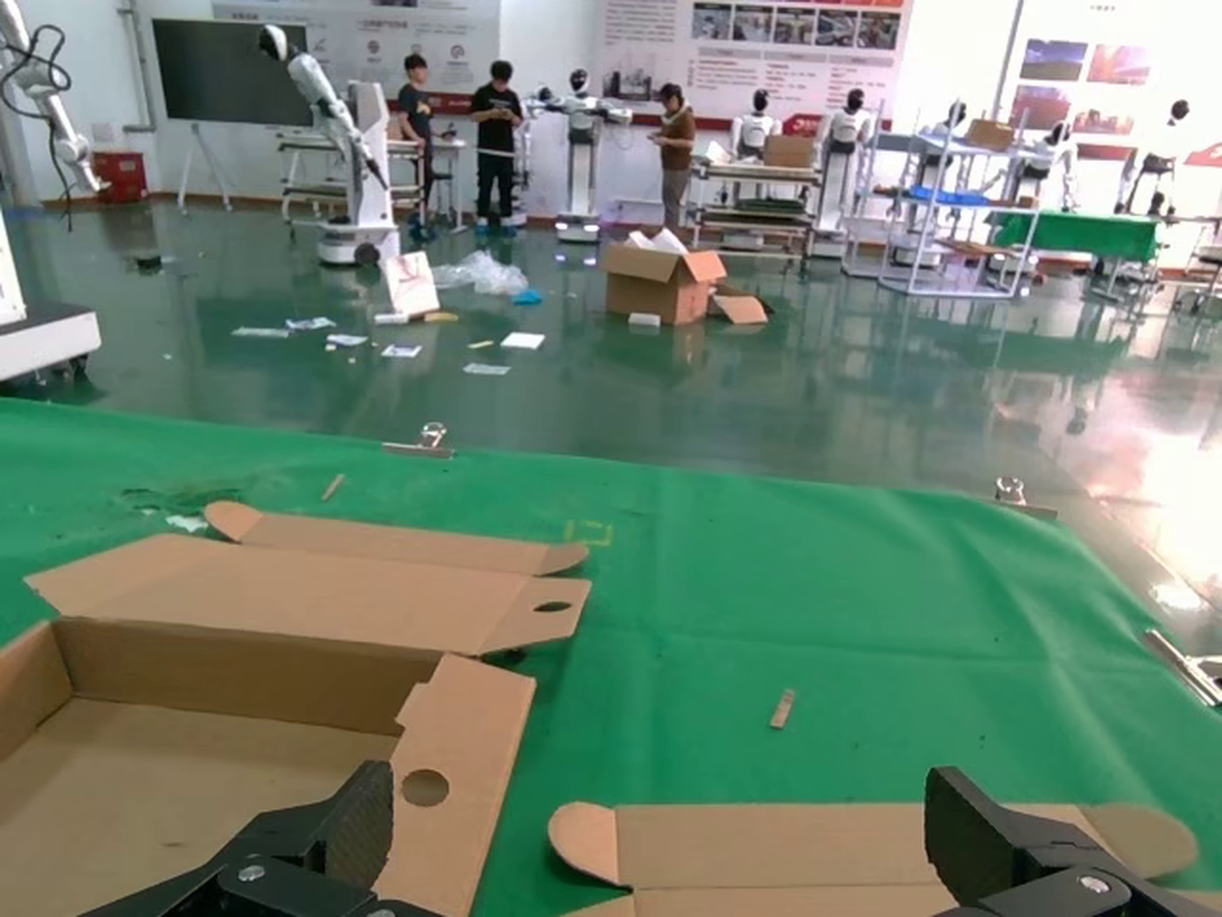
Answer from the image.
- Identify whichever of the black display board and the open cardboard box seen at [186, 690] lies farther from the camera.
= black display board
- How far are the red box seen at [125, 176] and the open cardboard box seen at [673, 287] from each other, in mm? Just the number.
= 4791
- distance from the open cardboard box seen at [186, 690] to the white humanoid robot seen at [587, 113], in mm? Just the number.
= 6171
